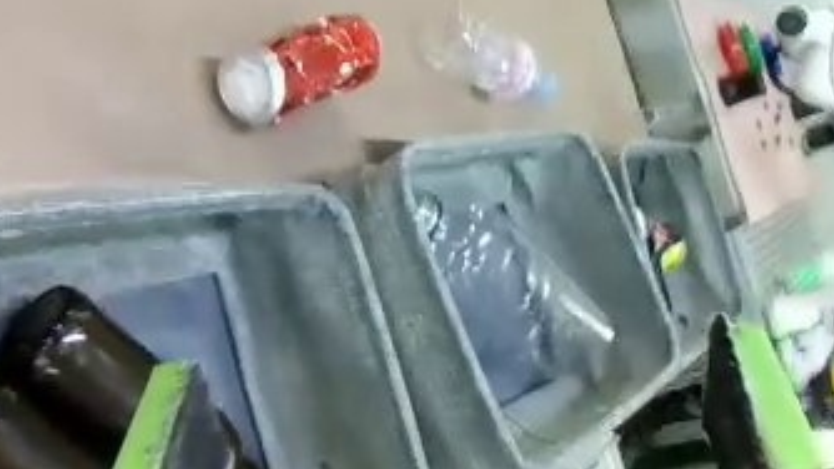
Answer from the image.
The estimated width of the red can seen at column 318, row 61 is 1.8 inches.
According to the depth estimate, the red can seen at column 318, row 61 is 22.7 inches from the camera.
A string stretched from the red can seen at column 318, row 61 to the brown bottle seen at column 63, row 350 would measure 11.0 inches.
